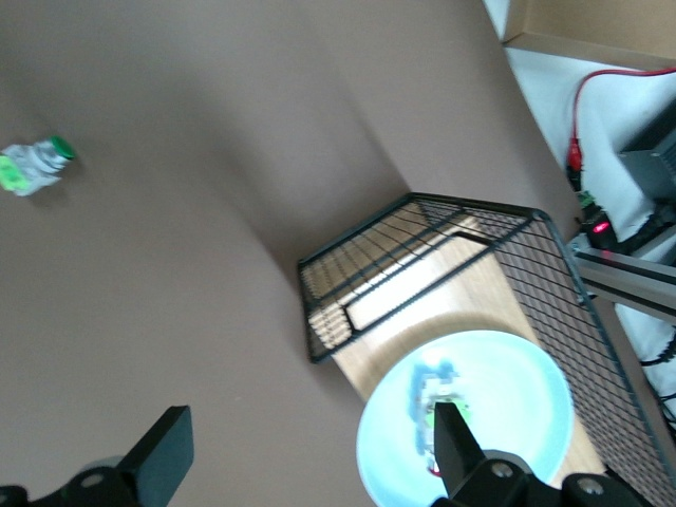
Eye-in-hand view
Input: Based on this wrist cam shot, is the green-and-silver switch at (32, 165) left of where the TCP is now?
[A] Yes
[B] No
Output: [A]
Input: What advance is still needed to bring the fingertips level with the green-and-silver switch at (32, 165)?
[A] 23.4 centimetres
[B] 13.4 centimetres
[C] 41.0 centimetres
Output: [A]
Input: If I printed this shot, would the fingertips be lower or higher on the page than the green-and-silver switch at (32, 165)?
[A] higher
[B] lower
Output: [B]
